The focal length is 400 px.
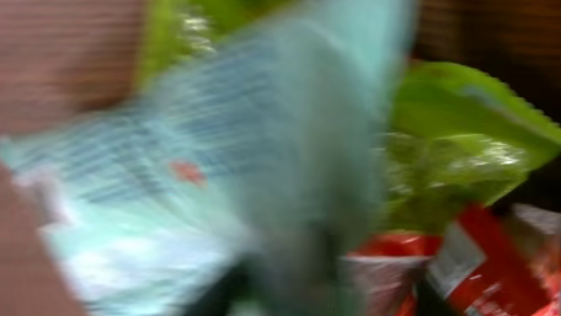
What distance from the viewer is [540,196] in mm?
155

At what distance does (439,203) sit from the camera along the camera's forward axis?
132 mm

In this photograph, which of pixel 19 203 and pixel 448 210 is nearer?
pixel 448 210

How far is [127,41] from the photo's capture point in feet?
0.43

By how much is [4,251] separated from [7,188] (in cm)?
3.8

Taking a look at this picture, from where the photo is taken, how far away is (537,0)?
116mm

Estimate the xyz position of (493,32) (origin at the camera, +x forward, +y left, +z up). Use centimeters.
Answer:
(12.2, -7.0, 4.1)

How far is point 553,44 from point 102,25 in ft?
0.48

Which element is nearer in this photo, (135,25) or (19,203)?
(135,25)

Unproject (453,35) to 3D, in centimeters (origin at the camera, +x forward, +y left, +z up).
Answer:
(12.3, -5.6, 4.0)

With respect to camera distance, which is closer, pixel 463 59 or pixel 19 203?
pixel 463 59

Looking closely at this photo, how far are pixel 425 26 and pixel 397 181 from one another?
0.05 metres

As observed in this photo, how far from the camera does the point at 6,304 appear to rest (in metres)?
0.21

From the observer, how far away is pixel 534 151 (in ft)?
0.40

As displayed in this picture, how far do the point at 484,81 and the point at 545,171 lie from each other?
0.08 meters

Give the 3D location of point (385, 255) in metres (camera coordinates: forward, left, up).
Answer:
(0.131, -0.035, -0.032)

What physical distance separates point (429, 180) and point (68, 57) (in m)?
0.12

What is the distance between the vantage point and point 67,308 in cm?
21.0

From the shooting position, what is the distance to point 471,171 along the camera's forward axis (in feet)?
0.42

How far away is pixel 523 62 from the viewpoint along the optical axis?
127mm
